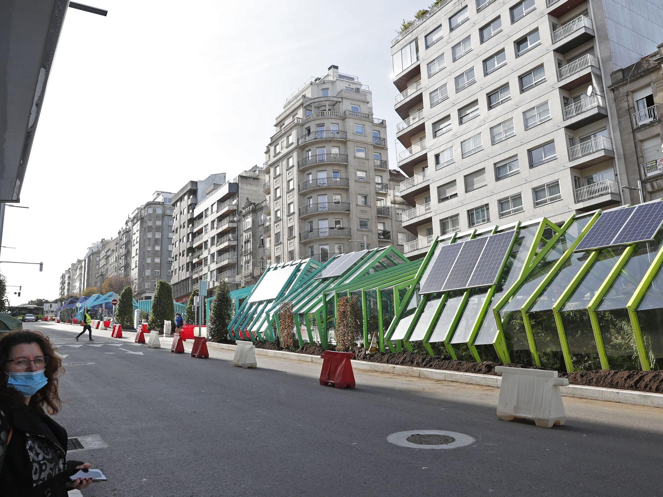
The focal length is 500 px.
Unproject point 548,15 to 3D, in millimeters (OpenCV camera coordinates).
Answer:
(13531, -14513, 31405)

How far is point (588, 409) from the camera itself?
8470mm

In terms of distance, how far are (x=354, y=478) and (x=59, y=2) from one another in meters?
4.85

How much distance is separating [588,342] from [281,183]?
4920cm

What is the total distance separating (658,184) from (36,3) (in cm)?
2930

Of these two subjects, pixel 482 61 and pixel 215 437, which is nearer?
pixel 215 437

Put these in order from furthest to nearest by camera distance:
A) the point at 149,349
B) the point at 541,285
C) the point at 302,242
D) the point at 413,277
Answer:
the point at 302,242
the point at 149,349
the point at 413,277
the point at 541,285

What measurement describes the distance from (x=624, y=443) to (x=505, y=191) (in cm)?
2861

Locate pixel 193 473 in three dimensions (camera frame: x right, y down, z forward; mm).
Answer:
(-1360, 2213, 4895)

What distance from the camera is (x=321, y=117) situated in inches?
2156

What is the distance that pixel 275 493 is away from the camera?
14.3 ft

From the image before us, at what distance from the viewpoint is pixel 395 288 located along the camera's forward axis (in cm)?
1633

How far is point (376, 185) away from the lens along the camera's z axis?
55548mm

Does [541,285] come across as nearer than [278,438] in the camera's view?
No

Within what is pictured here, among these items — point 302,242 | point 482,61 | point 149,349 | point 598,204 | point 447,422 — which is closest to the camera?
point 447,422

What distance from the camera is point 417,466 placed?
16.5 feet

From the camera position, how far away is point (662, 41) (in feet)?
112

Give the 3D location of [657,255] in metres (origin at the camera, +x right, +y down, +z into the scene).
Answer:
(6.69, 0.14, 10.37)

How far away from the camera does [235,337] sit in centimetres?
2714

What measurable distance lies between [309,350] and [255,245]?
4433 cm

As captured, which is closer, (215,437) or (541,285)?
(215,437)

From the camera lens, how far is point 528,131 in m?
31.8

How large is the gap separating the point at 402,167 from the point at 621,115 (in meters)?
18.1
